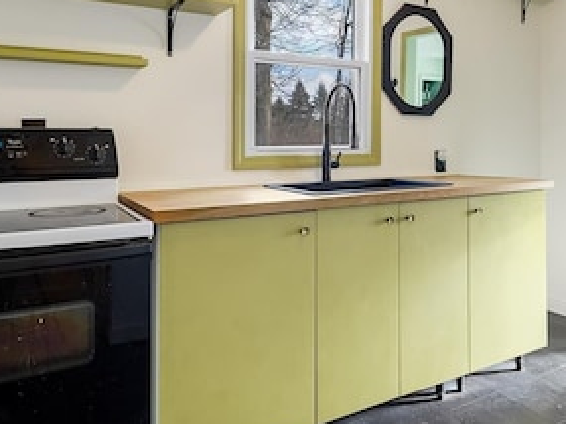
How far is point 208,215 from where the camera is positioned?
1669 millimetres

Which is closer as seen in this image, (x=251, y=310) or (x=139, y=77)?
(x=251, y=310)

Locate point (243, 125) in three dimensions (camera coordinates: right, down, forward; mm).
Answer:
(-160, -379, 2368)

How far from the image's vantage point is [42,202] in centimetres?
184

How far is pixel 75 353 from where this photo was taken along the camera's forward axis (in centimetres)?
148

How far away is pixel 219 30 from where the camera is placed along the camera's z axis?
2.29 m

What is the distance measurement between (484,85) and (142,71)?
1.99 meters

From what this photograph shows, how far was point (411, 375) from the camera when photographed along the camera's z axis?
7.04 feet

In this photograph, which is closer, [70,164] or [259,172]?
[70,164]

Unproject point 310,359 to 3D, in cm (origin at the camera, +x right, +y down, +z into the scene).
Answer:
(11, 51, 190)

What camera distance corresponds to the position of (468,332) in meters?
2.29

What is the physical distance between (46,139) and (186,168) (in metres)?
0.57

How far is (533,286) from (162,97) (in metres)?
1.88

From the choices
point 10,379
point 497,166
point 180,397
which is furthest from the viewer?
point 497,166

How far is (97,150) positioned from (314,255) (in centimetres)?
83

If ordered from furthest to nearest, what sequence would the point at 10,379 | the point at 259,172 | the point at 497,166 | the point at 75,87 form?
the point at 497,166 → the point at 259,172 → the point at 75,87 → the point at 10,379

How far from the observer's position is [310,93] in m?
2.61

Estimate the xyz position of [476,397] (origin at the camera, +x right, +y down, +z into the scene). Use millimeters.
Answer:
(858, 814, 2332)

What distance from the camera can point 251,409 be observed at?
1805 millimetres

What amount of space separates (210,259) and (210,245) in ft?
0.14

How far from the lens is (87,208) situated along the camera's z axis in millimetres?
1846

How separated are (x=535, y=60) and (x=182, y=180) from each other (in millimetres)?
2435

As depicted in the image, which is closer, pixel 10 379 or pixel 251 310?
pixel 10 379
